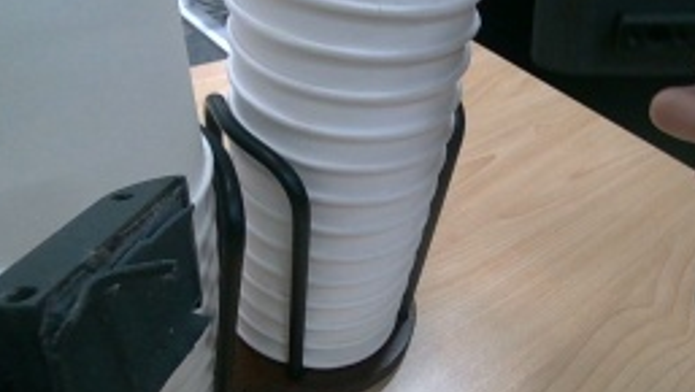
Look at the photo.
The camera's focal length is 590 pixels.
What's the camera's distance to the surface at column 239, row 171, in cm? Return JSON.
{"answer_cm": 21.9}

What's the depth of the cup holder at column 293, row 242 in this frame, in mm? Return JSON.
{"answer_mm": 211}

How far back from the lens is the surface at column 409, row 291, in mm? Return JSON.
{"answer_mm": 290}

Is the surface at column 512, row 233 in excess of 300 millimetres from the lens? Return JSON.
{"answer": true}

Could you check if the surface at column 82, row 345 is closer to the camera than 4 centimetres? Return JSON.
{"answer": false}

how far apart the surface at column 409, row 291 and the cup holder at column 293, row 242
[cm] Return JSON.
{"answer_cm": 9.8}

